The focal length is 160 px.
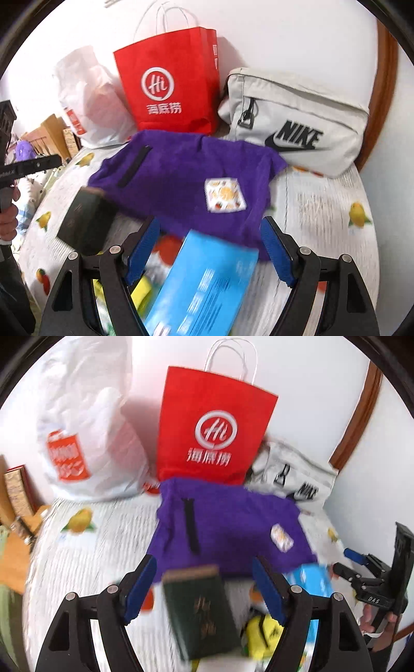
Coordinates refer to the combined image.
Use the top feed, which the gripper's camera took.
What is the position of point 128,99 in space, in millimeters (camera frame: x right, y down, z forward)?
(-218, -205, 348)

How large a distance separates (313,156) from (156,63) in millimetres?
381

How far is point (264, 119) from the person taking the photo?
0.919 feet

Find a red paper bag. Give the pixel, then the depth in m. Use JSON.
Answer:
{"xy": [170, 85], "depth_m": 0.301}

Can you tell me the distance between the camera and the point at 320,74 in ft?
0.926

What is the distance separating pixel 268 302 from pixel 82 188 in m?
0.368

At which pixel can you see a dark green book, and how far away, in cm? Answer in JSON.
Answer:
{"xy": [86, 220], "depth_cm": 19.2}

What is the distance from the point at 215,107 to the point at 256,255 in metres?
0.326

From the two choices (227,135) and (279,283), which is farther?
(227,135)

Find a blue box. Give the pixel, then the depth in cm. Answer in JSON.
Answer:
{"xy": [204, 287], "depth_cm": 13.4}

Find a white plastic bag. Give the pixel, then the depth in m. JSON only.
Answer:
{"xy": [87, 103], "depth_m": 0.289}

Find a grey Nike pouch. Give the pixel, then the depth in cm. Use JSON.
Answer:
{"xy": [297, 121], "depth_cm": 25.4}

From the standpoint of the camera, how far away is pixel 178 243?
22.8 centimetres

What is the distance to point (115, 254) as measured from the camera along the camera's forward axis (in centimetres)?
6.3

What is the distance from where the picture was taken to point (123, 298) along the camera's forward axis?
40 mm

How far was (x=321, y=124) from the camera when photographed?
24.0 centimetres

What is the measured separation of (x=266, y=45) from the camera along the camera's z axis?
278mm

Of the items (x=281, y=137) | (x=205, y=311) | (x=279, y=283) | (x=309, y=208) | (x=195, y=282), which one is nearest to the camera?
(x=205, y=311)

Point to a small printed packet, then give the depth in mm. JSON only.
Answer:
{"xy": [224, 194], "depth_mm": 271}

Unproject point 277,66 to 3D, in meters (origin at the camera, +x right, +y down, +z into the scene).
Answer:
(0.172, -0.279, 0.312)

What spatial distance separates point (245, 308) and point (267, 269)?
64 millimetres

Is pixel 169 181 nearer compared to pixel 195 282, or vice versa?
pixel 195 282

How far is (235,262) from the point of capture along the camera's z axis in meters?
0.151
